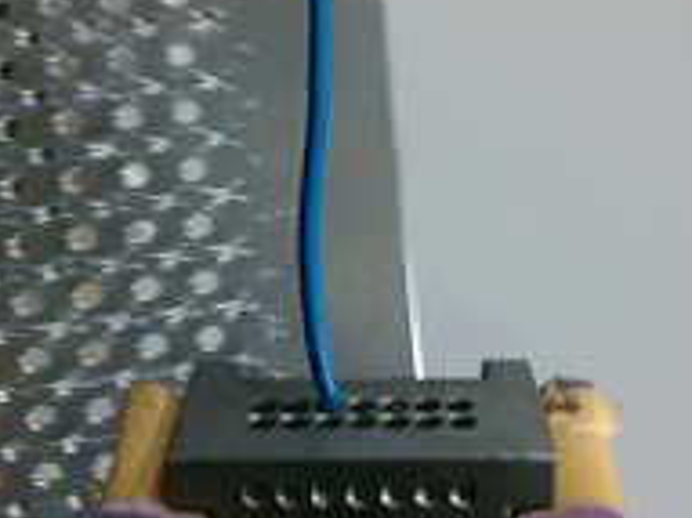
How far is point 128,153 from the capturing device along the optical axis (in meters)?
0.382

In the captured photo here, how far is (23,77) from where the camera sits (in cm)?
37.7

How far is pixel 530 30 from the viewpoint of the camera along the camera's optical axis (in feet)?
1.314

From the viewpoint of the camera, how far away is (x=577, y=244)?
0.404m

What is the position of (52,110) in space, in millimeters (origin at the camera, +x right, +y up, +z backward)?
(-102, 51, -379)

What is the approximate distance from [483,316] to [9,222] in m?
0.172

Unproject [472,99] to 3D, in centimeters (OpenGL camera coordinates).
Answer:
(4.6, 5.8, -39.8)

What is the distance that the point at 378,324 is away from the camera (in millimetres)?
394

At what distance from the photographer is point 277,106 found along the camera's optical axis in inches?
15.32

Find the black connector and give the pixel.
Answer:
(360, 458)

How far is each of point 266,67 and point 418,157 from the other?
0.209ft

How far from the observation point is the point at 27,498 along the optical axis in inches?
14.98

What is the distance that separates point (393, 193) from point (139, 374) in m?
0.111

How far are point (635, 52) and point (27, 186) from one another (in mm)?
226

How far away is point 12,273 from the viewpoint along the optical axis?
378 millimetres
